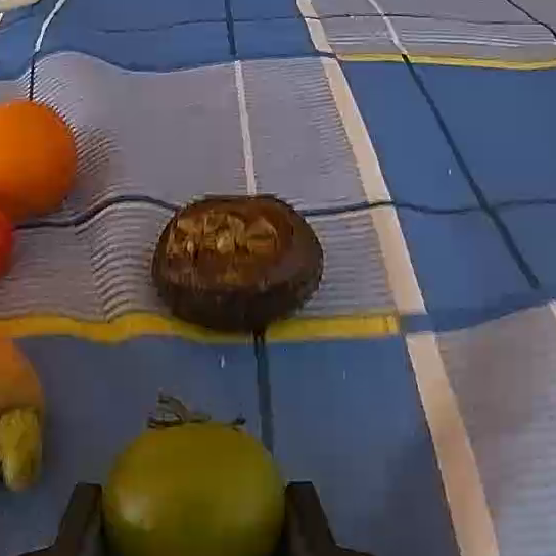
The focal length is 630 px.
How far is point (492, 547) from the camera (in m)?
0.111
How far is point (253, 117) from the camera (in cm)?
23.0
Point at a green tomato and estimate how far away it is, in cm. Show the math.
Location: (193, 510)
Endpoints: (110, 466), (276, 541)
Apparent size = √((276 − 110)² + (541 − 466)²) = 182 px
Real size ≈ 3.3 cm
Depth = focal length × real size / apparent size = 630 × 3.3 / 182 = 11.4 cm
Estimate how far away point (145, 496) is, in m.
0.108
